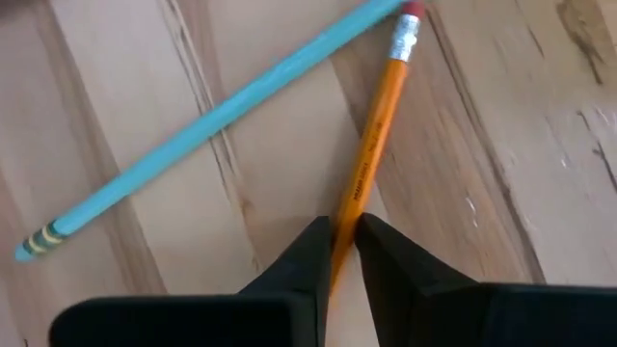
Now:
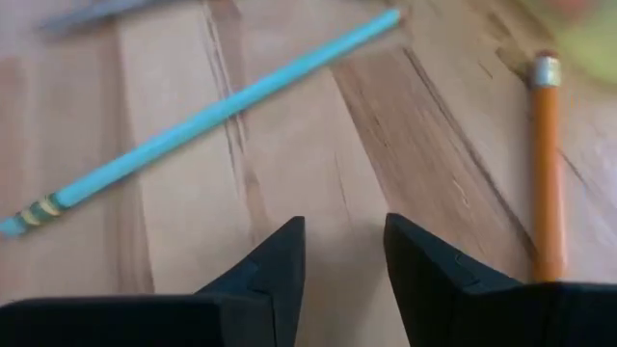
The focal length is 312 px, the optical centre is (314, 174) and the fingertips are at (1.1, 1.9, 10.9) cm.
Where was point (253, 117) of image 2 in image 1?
[240, 128]
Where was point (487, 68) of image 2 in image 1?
[537, 39]
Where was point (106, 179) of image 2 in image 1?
[100, 208]
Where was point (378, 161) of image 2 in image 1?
[383, 177]
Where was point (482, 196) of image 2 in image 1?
[496, 216]
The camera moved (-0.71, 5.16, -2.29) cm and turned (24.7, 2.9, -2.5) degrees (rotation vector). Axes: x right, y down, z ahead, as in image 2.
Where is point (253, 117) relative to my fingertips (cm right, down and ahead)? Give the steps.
Match in image 1: (240, 128)
Lens distortion: small
Corrected for the turn = (240, 128) rotated by (-24.7, -2.9, 2.5) degrees = (220, 262)
Parallax in y = 262 - 117 = 145 px
Pixels from centre = 262 - 174 = 88 px
Depth = (focal length * move down - pixels from centre * move ahead) / parallax = (312 * 5.16 - 88 * (-2.29)) / 145 = (1609.92 - (-201.52)) / 145 = 1811.44 / 145 = 12.5 cm
Right of the camera = (x - centre x) * depth / focal length = (253 - 314) * 12.5 / 312 = -2.4 cm
Down from the camera = (y - centre y) * depth / focal length = (117 - 174) * 12.5 / 312 = -2.3 cm
Offset = (right, down, depth) - fingertips = (-2.4, -2.3, 12.5) - (1.1, 1.9, 10.9) = (-3.5, -4.2, 1.6) cm
Between the fingers? no
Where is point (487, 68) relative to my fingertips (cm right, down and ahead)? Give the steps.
Match in image 1: (537, 39)
Lens distortion: small
Corrected for the turn = (537, 39) rotated by (-24.7, -2.9, 2.5) degrees = (501, 191)
Parallax in y = 191 - 68 = 123 px
Pixels from centre = 191 - 174 = 17 px
Depth = (focal length * move down - pixels from centre * move ahead) / parallax = (312 * 5.16 - 17 * (-2.29)) / 123 = (1609.92 - (-38.93)) / 123 = 1648.85 / 123 = 13.4 cm
Right of the camera = (x - centre x) * depth / focal length = (487 - 314) * 13.4 / 312 = 7.4 cm
Down from the camera = (y - centre y) * depth / focal length = (68 - 174) * 13.4 / 312 = -4.6 cm
Offset = (right, down, depth) - fingertips = (7.4, -4.6, 13.4) - (1.1, 1.9, 10.9) = (6.3, -6.5, 2.5) cm
Between the fingers? no
